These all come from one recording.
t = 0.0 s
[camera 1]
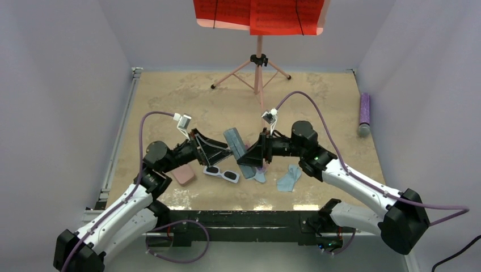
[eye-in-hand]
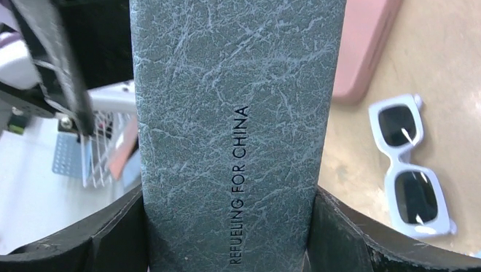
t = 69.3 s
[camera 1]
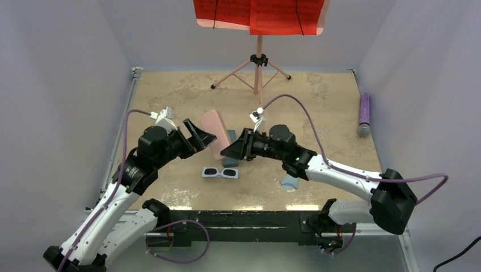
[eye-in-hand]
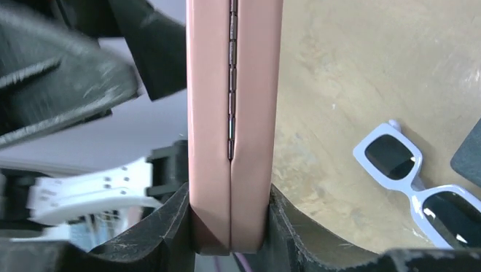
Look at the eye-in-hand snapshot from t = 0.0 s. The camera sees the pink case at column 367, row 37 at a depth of 38 centimeters.
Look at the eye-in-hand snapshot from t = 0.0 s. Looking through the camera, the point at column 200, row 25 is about 10 centimeters away.
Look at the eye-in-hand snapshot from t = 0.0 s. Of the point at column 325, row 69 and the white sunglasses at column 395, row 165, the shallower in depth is the point at column 325, row 69.
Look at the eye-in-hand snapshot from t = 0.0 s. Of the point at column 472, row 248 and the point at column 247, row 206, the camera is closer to the point at column 247, row 206.
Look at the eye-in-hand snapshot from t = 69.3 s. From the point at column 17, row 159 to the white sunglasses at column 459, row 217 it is 74 centimeters.
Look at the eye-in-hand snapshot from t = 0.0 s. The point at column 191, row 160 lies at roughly 11 centimeters from the camera.
